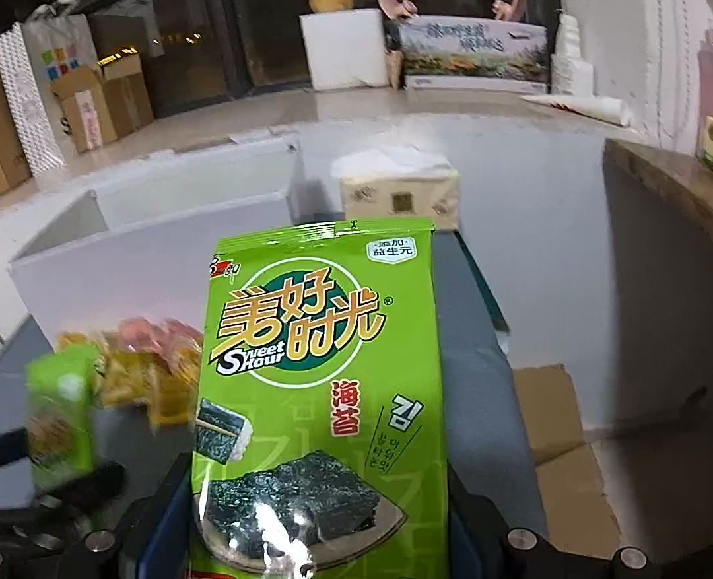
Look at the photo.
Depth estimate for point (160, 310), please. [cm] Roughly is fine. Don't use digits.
thirty-three centimetres
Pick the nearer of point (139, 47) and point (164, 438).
point (164, 438)
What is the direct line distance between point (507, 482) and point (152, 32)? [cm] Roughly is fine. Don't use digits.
one hundred twenty-one centimetres
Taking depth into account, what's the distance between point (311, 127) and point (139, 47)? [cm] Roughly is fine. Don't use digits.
seventy-nine centimetres
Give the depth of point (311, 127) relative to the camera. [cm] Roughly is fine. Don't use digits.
forty-nine centimetres
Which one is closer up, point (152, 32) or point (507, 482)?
point (507, 482)
